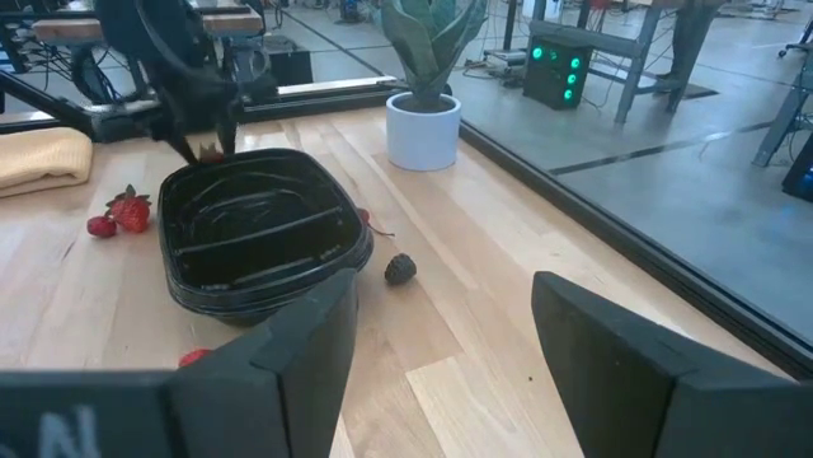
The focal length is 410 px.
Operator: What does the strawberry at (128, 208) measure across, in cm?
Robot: 4 cm
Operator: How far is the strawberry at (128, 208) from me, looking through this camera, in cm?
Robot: 40 cm
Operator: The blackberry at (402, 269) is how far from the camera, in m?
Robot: 0.35 m
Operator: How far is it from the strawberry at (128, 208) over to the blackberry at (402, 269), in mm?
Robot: 281 mm
